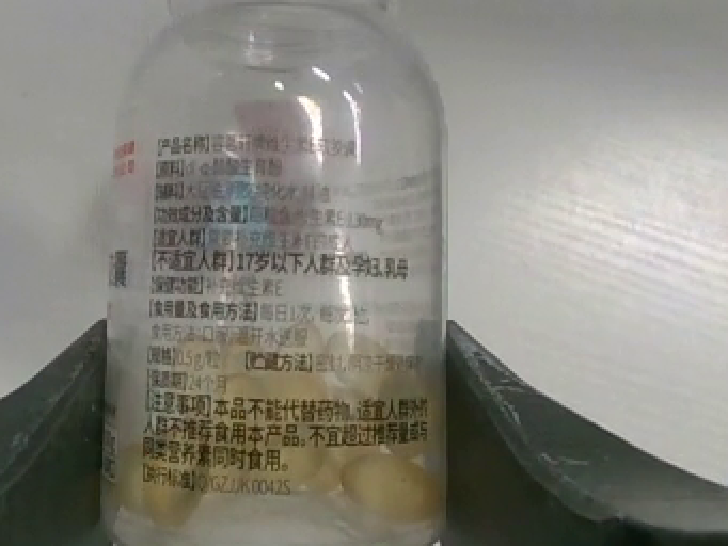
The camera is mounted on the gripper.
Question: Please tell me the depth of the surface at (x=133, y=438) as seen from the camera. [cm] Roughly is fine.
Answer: 11 centimetres

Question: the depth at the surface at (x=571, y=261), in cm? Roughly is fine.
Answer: 36 centimetres

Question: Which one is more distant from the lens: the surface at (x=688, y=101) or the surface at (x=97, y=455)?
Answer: the surface at (x=688, y=101)

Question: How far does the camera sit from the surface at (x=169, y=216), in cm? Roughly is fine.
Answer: 11 centimetres

